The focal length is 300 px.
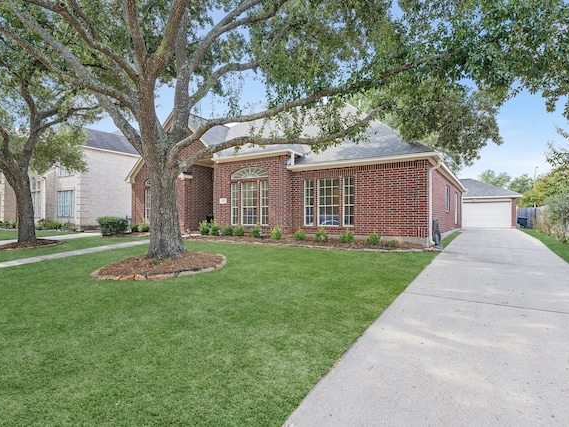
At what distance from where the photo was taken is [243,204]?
13702mm

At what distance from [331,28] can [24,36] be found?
775 cm

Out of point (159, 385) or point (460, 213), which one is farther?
point (460, 213)

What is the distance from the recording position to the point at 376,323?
376cm

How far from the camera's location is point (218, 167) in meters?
14.1

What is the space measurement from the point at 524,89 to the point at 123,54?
10725 mm

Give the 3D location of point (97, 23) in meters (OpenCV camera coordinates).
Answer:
(-5.14, -5.23, 8.38)

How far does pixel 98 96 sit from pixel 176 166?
2.48 metres

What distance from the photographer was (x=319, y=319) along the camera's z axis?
384 cm

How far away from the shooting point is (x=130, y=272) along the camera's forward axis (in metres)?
6.41

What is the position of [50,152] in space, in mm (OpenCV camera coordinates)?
(-11504, -3006, 15056)

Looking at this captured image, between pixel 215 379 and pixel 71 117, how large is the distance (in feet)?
48.8

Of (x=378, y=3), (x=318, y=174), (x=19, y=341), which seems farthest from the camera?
(x=318, y=174)

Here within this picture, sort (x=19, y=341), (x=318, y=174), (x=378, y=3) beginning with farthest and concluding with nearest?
1. (x=318, y=174)
2. (x=378, y=3)
3. (x=19, y=341)

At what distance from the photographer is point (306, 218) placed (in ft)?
40.7

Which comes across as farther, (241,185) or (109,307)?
(241,185)

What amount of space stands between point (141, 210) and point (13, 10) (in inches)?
475

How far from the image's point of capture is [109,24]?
27.9 ft

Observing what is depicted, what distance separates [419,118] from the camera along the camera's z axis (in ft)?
29.4

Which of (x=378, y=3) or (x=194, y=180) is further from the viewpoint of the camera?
(x=194, y=180)

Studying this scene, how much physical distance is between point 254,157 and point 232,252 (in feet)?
17.4

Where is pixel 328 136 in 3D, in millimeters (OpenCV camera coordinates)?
(1057, -1837, 7115)

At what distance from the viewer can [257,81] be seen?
9964mm
